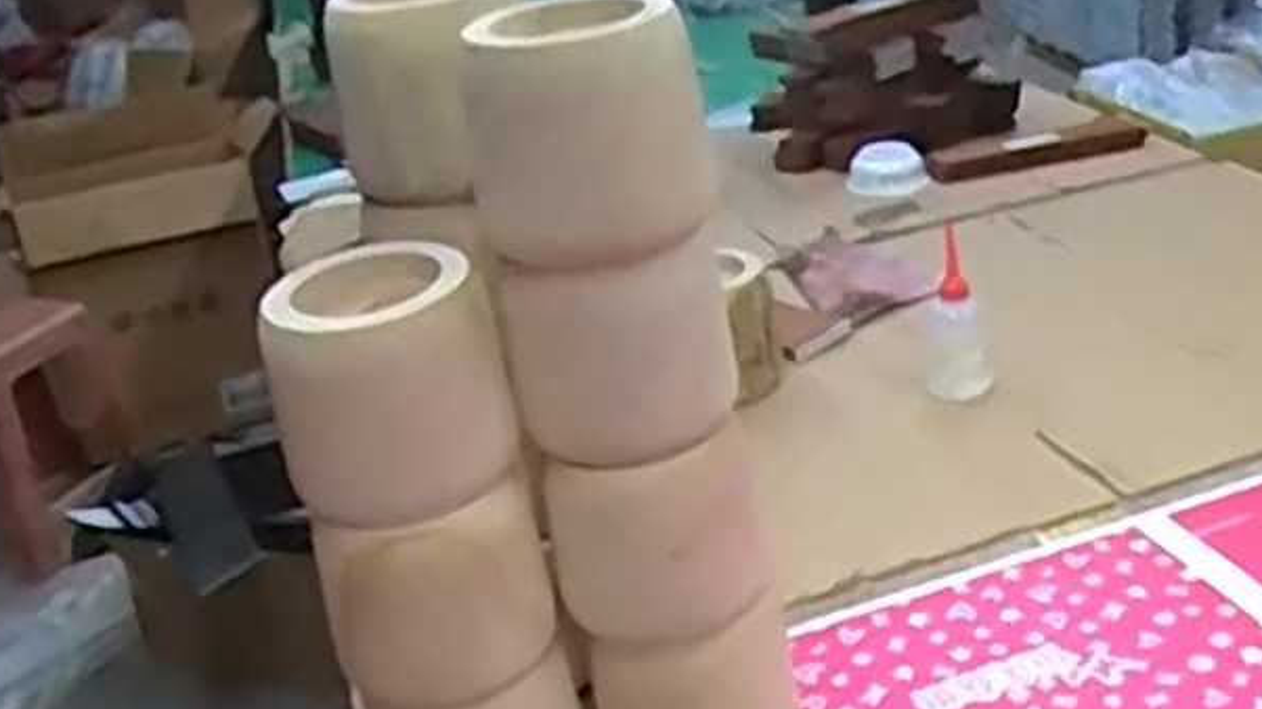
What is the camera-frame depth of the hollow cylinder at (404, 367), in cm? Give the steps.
Edge pixels: (358, 246), (419, 521)
Real size across the line of sight ≈ 17.4 cm
Size in pixels = √((419 - 358)² + (521 - 246)²) = 282 px
Focal length ≈ 1430 px
Depth = focal length · real size / size in pixels = 1430 · 17.4 / 282 = 88.2 cm
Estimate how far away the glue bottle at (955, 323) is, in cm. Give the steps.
Edge pixels: (942, 227), (983, 396)
Real size across the line of sight ≈ 17.5 cm
Size in pixels = √((983 - 942)² + (396 - 227)²) = 174 px
Depth = focal length · real size / size in pixels = 1430 · 17.5 / 174 = 143.8 cm
